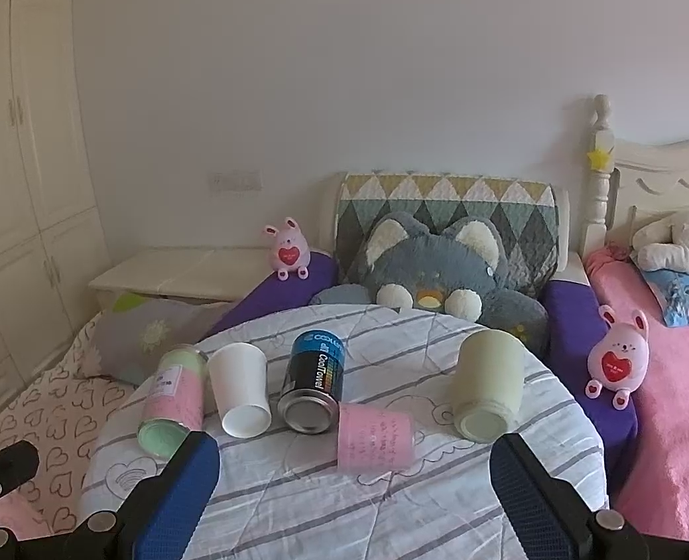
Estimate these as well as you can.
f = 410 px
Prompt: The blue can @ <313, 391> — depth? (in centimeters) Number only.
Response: 38.0

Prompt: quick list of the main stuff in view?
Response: cups, a can, stuffed animal, pink rabbit figures, bed, cabinets

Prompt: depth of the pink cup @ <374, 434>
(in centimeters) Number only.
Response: 32.7

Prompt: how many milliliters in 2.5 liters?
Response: 2500 mL

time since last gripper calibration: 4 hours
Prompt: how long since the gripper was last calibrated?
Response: It was last calibrated 4 hours ago.

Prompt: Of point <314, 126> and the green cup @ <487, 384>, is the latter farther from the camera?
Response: No.

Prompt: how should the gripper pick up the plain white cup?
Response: light grip around the sides, don't crush it

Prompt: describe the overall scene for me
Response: It's a bedroom with a round table covered in a striped, quilted cloth in front of the gripper. Several containers sit on the table, and a big grey-blue plush is behind it. There's a pink-covered bed on the right and white cabinets on the left.

